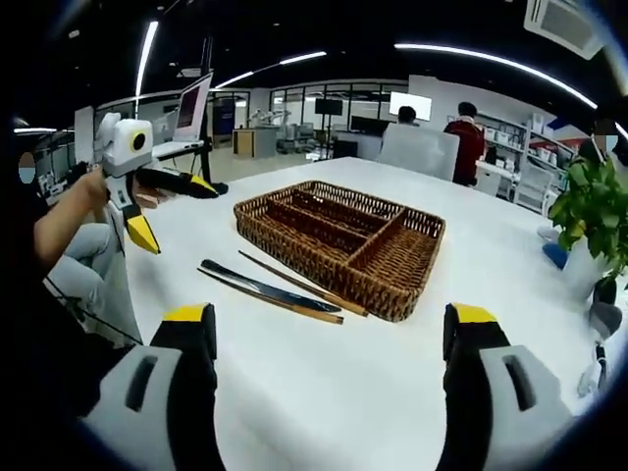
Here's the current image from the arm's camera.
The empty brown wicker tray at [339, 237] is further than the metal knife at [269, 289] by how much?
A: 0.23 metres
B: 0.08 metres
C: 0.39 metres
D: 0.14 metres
B
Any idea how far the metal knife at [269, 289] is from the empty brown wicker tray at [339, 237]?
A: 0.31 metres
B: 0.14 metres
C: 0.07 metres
B
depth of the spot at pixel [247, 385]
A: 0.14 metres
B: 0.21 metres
A
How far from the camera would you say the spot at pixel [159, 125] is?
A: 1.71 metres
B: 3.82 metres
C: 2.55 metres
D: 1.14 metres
B
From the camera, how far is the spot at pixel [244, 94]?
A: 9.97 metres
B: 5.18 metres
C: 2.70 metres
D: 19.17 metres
B
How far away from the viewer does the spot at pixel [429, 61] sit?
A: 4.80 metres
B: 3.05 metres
B
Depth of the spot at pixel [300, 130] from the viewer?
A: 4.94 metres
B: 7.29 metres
A
